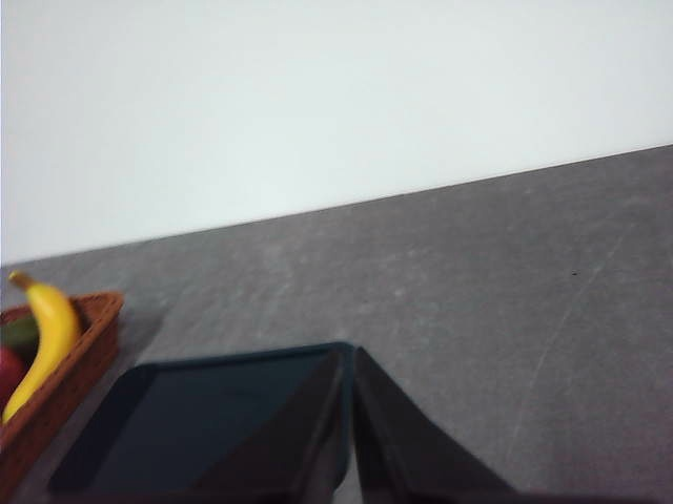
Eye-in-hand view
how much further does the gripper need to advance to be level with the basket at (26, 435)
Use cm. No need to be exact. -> ~23 cm
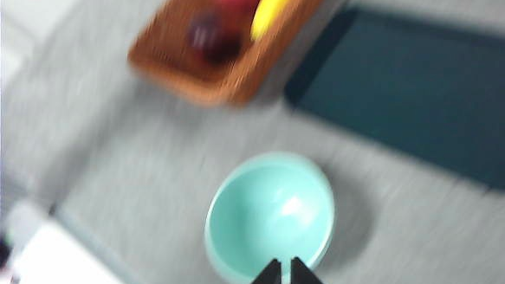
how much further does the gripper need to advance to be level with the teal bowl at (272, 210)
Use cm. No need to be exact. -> ~25 cm
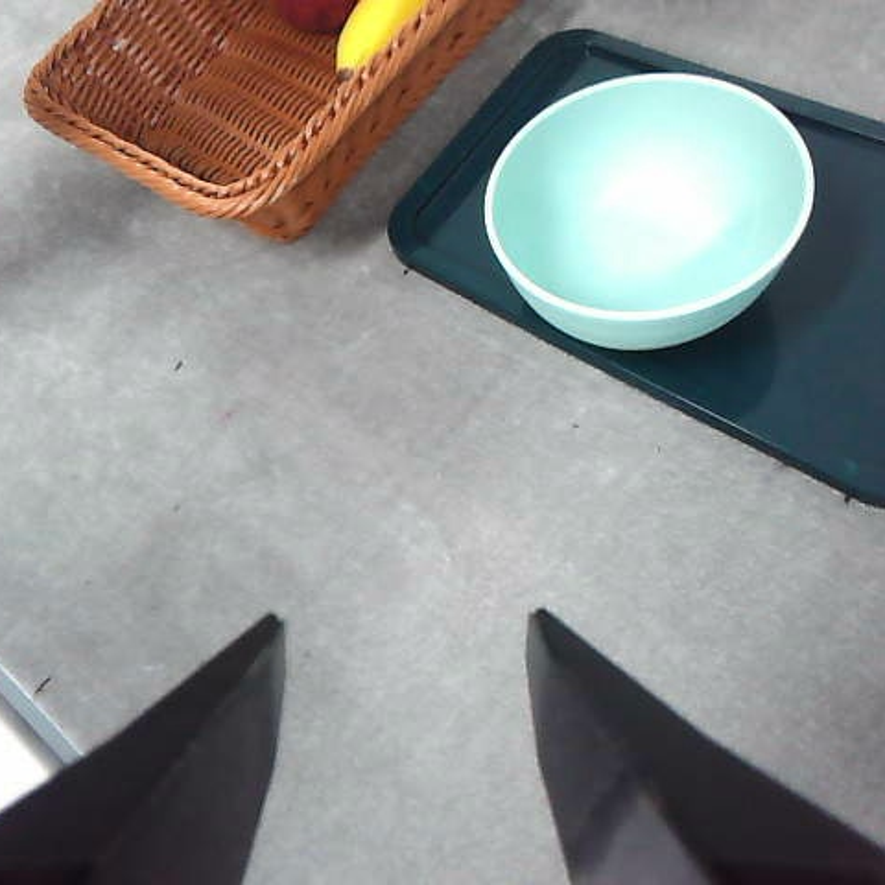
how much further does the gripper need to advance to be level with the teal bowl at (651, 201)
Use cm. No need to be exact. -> ~28 cm
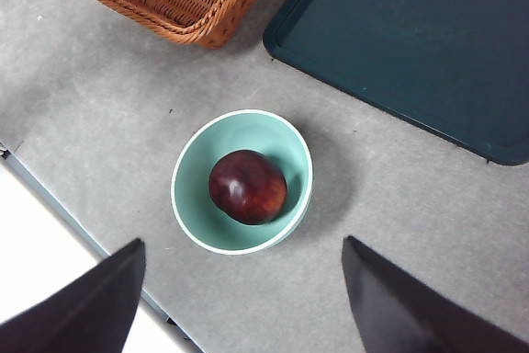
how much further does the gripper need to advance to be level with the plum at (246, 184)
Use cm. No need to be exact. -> ~19 cm
